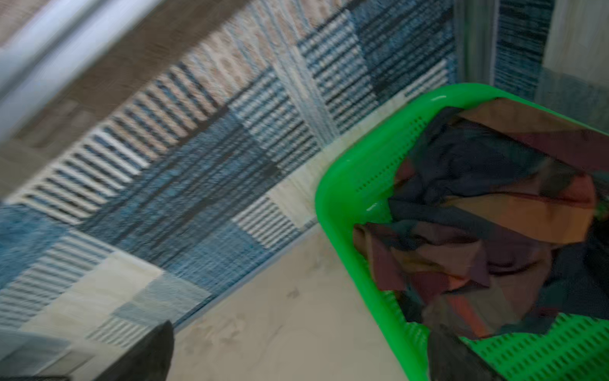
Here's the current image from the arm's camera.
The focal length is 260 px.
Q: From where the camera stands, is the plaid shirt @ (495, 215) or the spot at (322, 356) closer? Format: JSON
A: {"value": "plaid shirt @ (495, 215)"}
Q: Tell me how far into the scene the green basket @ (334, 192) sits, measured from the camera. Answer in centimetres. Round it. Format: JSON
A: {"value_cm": 37}
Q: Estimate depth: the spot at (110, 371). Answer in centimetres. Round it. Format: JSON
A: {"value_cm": 7}
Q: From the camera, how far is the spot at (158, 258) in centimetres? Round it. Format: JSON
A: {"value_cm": 41}
